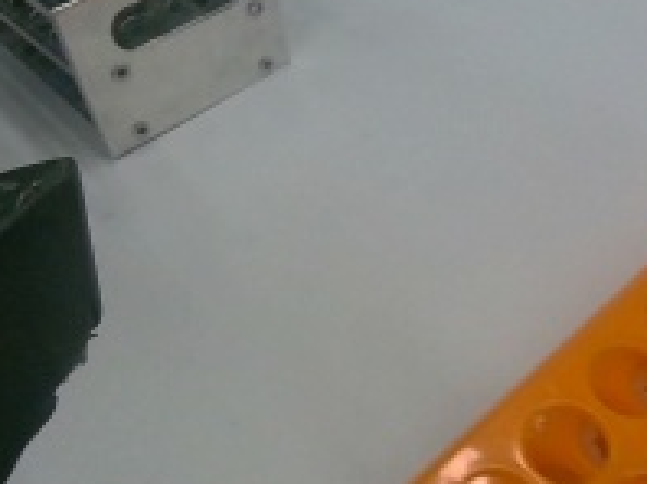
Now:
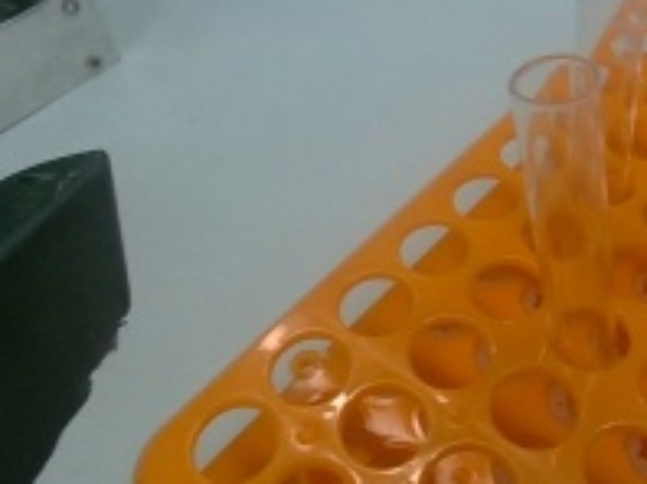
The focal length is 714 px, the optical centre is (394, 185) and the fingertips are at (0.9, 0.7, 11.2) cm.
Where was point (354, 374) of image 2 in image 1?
[615, 458]
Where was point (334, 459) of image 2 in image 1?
out of view
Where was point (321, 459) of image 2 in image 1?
out of view
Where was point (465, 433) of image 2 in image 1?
out of view
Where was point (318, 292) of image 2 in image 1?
[564, 358]
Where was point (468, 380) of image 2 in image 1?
out of view
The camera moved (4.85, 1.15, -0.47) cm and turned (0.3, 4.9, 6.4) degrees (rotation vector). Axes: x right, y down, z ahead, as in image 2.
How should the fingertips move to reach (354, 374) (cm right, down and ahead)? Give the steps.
Match in image 1: (615, 458)
Lens distortion: small
Corrected for the turn = (615, 458) rotated by (-0.3, -4.9, -6.4) degrees = (578, 433)
Disparity in x = 578 − 354 = 224 px
Pixels from centre = 578 − 394 = 184 px
Depth = (focal length × move right − pixels from centre × move ahead) ÷ disparity = (714 × 4.85 − 184 × (-0.47)) ÷ 224 = (3462.9 − (-86.48)) ÷ 224 = 3549.38 ÷ 224 = 15.8 cm
Right of the camera = (x − centre x) × depth ÷ focal length = (354 − 394) × 15.8 ÷ 714 = -0.9 cm
Down from the camera = (y − centre y) × depth ÷ focal length = (374 − 185) × 15.8 ÷ 714 = 4.2 cm
Offset = (right, down, depth) − fingertips = (-0.9, 4.2, 15.8) − (0.9, 0.7, 11.2) = (-1.8, 3.5, 4.6) cm
Would closing now pinch that exact spot? no
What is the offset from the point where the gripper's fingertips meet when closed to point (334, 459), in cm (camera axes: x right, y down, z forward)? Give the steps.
Match in image 1: out of view, so can't triangulate
Depth ≈ 14.3 cm
Right of the camera = (x − centre x) × depth ÷ focal length = (334 − 394) × 14.3 ÷ 714 = -1.2 cm
Down from the camera = (y − centre y) × depth ÷ focal length = (459 − 185) × 14.3 ÷ 714 = 5.5 cm
Offset = (right, down, depth) − fingertips = (-1.2, 5.5, 14.3) − (0.9, 0.7, 11.2) = (-2.1, 4.8, 3.1) cm
Would closing now pinch that exact spot? no
